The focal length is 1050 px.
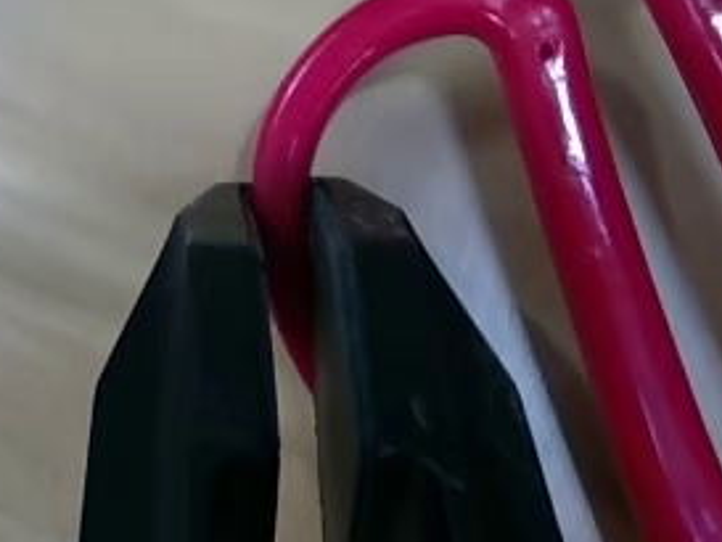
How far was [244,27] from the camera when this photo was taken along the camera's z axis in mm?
138

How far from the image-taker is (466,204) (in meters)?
0.138

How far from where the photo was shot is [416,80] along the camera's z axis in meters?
0.139

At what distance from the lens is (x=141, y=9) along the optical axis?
0.138 meters

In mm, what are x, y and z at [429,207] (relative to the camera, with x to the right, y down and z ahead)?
(8, -8, 138)

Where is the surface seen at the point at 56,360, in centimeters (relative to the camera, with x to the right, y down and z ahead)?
(-3.9, 1.2, 13.2)

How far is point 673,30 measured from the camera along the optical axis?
0.116 metres

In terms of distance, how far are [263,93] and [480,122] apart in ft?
0.094

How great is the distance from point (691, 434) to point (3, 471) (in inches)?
3.18

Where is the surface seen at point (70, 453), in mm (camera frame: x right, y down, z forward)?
(-37, 23, 131)

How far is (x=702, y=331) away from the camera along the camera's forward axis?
0.135m

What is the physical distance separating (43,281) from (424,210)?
0.050 meters

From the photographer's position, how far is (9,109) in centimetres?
13.6

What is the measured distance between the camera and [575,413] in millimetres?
137

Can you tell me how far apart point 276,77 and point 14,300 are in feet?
0.148

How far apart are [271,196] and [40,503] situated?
0.049 metres

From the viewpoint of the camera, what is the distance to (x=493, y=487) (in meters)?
0.080
